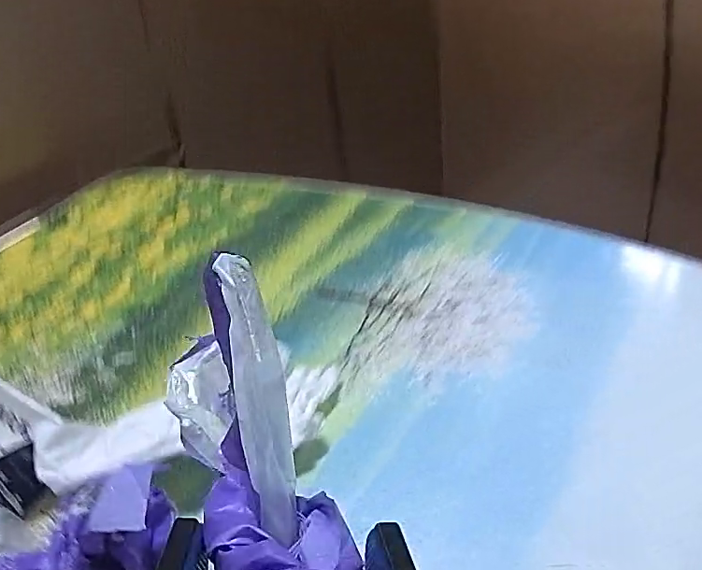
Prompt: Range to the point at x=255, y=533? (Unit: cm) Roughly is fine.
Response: Somewhere near 10 centimetres.

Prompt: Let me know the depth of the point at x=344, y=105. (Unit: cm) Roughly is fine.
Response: It's about 95 centimetres away.

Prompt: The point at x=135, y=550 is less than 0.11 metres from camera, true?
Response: no

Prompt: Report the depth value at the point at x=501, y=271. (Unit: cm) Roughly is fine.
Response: Looks like 34 centimetres.

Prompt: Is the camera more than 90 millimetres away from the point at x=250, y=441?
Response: yes

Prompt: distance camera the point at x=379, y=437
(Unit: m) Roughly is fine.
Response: Its depth is about 0.24 metres.

